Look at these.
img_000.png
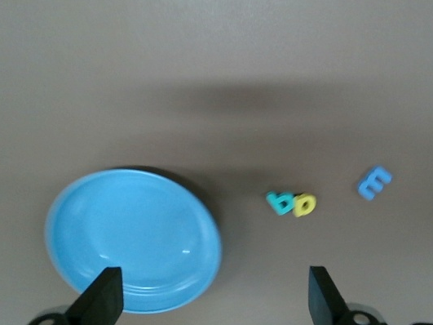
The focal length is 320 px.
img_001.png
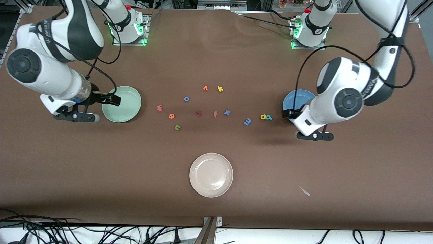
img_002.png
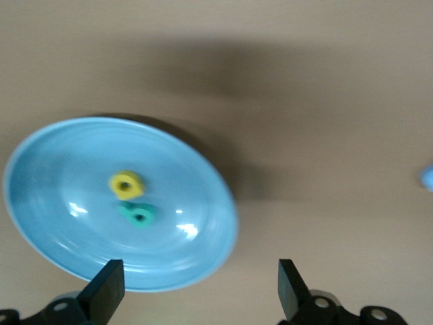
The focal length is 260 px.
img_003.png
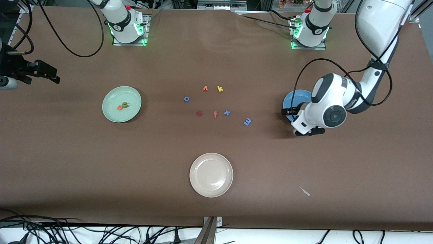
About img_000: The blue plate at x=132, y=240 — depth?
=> Roughly 39.4 cm from the viewpoint.
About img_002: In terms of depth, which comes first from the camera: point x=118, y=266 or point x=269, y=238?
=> It looks like point x=118, y=266 is nearer.
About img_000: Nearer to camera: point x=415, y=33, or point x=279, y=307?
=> Should be point x=415, y=33.
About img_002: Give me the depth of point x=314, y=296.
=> About 11.0 cm from the camera.
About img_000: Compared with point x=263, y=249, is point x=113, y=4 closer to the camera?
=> Yes.
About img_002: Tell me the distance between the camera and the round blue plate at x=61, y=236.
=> About 25.9 cm from the camera.
